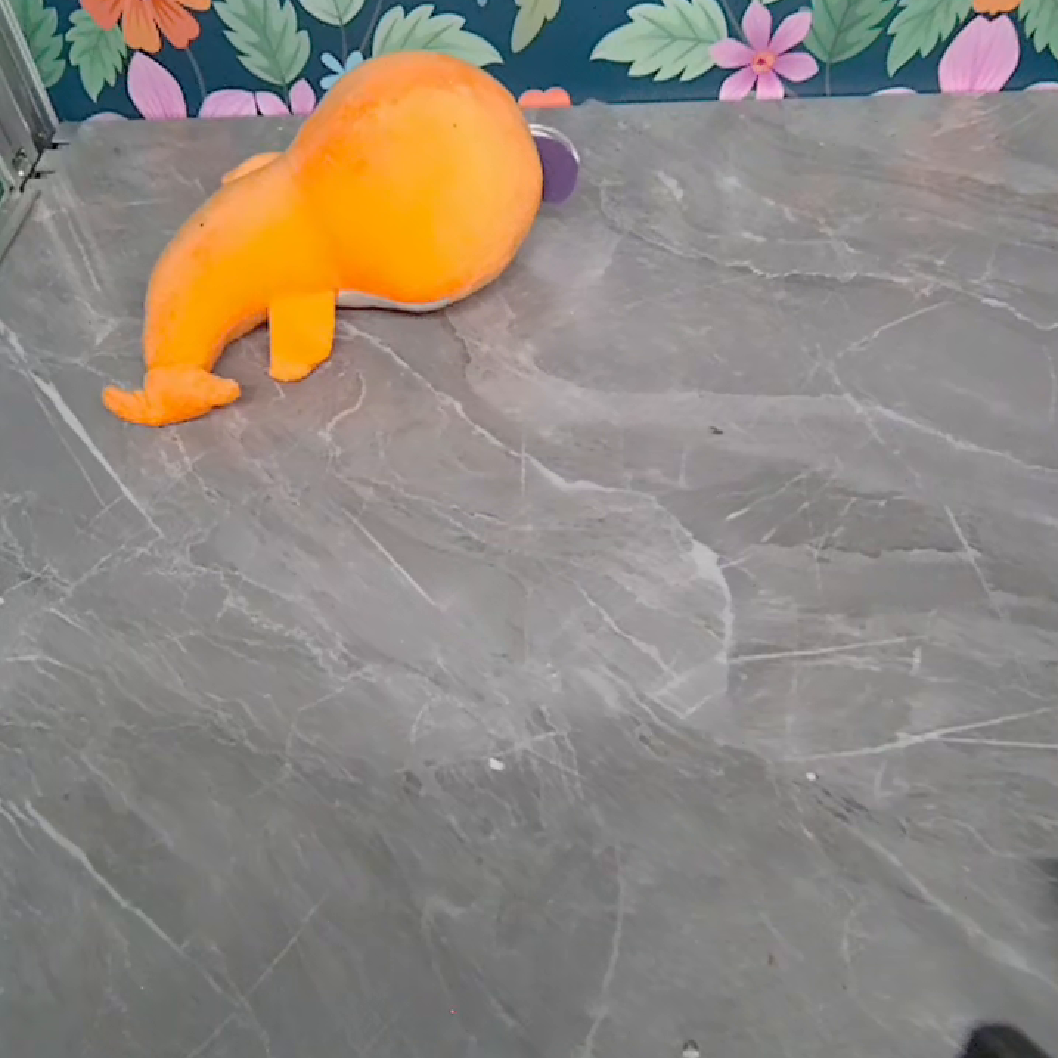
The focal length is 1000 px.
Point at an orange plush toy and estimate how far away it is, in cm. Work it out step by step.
Pixel: (388, 210)
Edges: (128, 419), (512, 99)
Apparent span = √((512 - 128)² + (419 - 99)²) = 500 px
Physical span ≈ 21.8 cm
Distance from the camera = focal length · physical span / apparent span = 1000 · 21.8 / 500 = 43.6 cm
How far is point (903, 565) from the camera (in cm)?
38.2
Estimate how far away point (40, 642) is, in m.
0.40
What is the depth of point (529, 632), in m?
0.38
